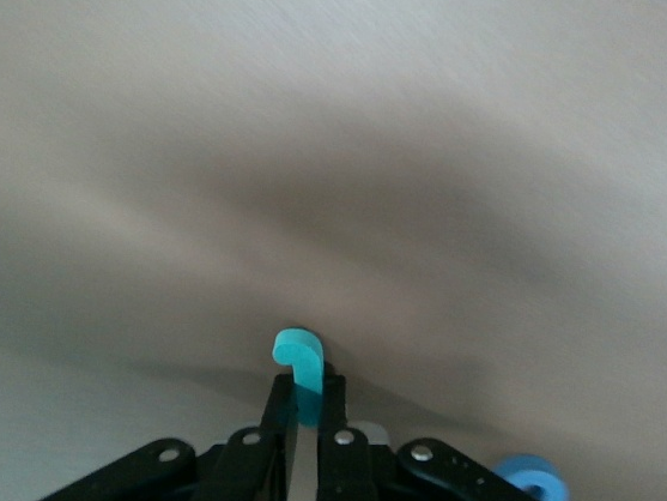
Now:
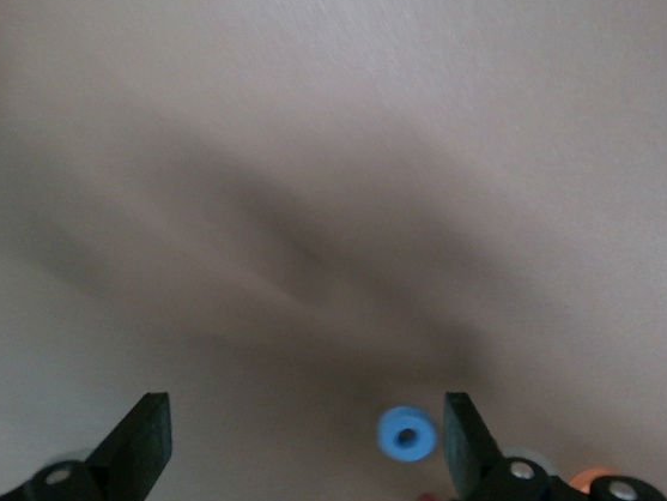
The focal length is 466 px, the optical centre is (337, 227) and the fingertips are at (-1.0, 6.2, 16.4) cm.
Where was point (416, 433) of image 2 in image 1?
[543, 489]
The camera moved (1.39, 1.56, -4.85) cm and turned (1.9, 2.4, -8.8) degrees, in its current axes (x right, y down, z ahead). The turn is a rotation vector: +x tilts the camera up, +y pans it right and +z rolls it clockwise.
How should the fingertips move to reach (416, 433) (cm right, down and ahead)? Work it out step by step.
In image 1: (543, 489)
Lens distortion: small
Corrected for the turn = (543, 489) rotated by (-1.9, -2.4, 8.8) degrees = (481, 533)
Disparity in y = 533 - 433 = 100 px
Pixels from centre = 533 - 227 = 306 px
Depth = (focal length * move down - pixels from centre * move ahead) / disparity = (466 * 1.56 - 306 * (-4.85)) / 100 = (726.96 - (-1484.1)) / 100 = 2211.06 / 100 = 22.1 cm
Right of the camera = (x - centre x) * depth / focal length = (416 - 337) * 22.1 / 466 = 3.7 cm
Down from the camera = (y - centre y) * depth / focal length = (433 - 227) * 22.1 / 466 = 9.8 cm
Offset = (right, down, depth) - fingertips = (3.7, 9.8, 22.1) - (-1.0, 6.2, 16.4) = (4.7, 3.6, 5.7) cm
Is that point where the fingertips would close? no
